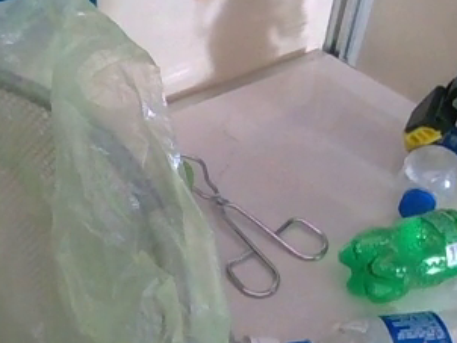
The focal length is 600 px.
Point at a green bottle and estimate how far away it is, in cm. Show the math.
Pixel: (430, 248)
Endpoints: (415, 216), (437, 283)
Apparent span = √((437 - 415)² + (283 - 216)²) = 71 px
Actual span ≈ 5.7 cm
Distance = focal length × actual span / apparent span = 600 × 5.7 / 71 = 48.2 cm
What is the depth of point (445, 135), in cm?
56.6
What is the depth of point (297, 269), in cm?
53.2
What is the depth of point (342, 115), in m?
0.721
